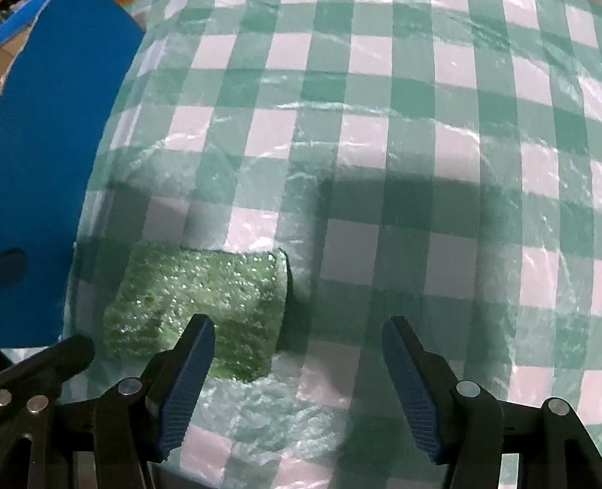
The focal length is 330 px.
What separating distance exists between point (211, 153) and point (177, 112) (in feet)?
0.154

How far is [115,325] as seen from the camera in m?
0.170

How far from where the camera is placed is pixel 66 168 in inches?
8.41

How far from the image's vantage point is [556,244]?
16.1 cm

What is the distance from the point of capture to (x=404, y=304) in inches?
6.96

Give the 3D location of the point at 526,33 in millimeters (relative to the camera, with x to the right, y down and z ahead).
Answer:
(172, -158, 170)

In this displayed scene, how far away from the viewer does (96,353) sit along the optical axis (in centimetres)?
19.9

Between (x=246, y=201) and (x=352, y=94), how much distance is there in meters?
0.099

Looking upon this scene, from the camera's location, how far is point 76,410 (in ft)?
0.216

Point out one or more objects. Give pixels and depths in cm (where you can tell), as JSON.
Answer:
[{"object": "sheet", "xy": [203, 312]}, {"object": "box wall", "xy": [36, 170], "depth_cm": 18.4}]

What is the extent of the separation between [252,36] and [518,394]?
0.305 m

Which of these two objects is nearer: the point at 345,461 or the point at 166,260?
the point at 345,461

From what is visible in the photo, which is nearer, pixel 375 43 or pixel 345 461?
pixel 345 461

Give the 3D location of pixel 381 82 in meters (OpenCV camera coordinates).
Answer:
(0.054, -0.108, 0.199)

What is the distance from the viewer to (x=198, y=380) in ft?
0.317

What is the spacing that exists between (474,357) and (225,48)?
273 mm

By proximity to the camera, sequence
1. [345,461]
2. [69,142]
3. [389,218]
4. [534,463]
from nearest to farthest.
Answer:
1. [534,463]
2. [345,461]
3. [389,218]
4. [69,142]

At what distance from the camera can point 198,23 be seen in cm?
22.8
